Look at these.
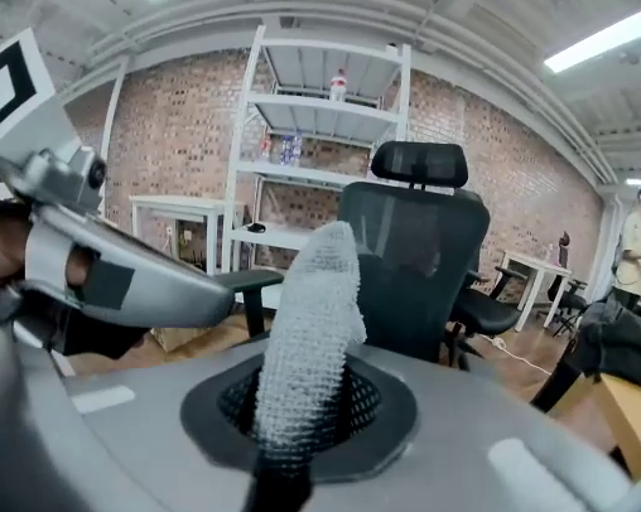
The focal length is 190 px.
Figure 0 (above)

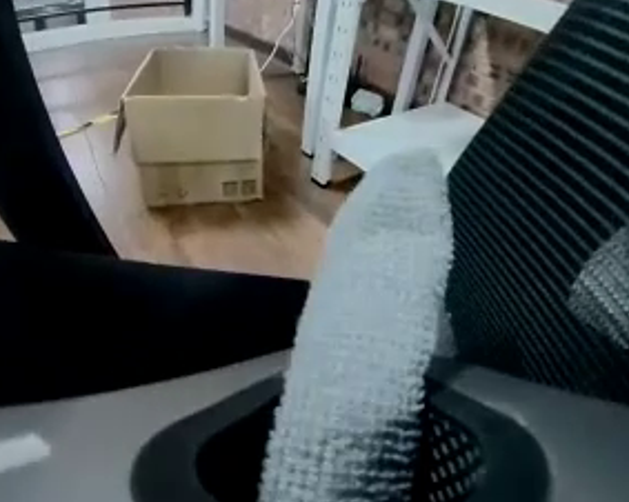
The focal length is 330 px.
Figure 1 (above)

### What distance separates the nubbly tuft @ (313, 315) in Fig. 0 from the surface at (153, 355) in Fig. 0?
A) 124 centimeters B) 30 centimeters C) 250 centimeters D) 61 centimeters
A

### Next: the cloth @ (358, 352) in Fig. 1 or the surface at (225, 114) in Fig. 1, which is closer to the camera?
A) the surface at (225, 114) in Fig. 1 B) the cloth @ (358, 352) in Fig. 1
B

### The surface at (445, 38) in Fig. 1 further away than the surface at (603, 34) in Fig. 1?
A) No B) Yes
B

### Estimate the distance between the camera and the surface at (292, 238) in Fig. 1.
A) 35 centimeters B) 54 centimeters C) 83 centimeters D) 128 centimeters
C

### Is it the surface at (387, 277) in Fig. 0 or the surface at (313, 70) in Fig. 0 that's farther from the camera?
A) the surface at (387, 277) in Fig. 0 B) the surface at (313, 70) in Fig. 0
B

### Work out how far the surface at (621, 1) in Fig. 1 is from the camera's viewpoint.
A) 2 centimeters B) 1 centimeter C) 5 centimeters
C

